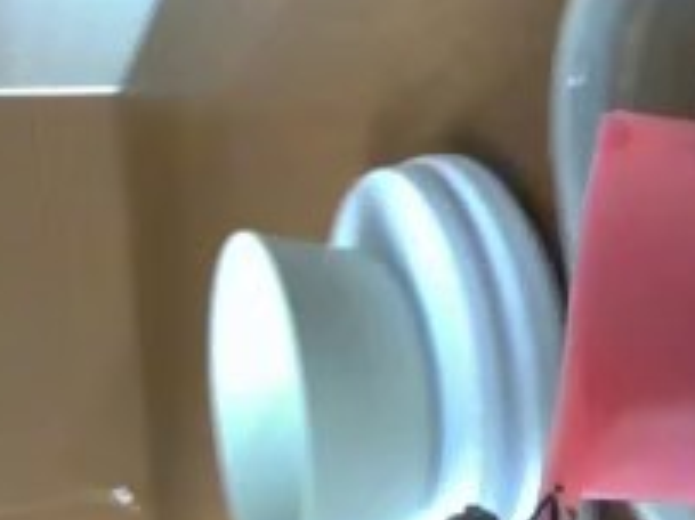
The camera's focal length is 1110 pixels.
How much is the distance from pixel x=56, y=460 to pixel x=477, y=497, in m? roughly 0.891 m
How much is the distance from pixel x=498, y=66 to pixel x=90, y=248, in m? roughly 0.884 m
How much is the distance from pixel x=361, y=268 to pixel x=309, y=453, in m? roughly 0.065 m
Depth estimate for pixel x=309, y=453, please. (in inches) roughly 13.2 in
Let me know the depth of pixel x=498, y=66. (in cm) roughly 38.7 cm
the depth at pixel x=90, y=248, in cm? roughly 121.4 cm
